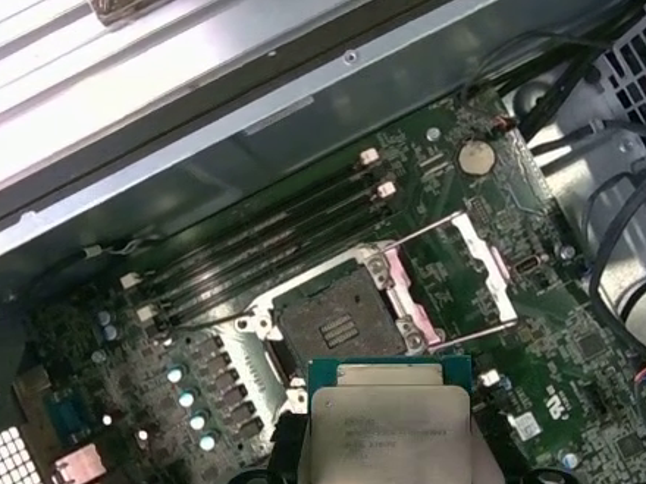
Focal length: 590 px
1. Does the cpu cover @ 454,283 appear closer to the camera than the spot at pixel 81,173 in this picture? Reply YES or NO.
NO.
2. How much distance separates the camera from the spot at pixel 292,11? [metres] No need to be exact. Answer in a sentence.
The z-distance from the camera to the spot at pixel 292,11 is 0.36 m.
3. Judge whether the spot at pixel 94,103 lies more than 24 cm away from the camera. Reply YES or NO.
YES.
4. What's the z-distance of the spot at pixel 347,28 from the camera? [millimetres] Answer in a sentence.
Looking through the camera, the spot at pixel 347,28 is about 184 mm away.
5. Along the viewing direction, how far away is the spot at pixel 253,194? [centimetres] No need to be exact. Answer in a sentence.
The spot at pixel 253,194 sits 34 cm from the camera.
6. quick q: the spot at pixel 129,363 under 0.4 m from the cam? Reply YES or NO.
YES.
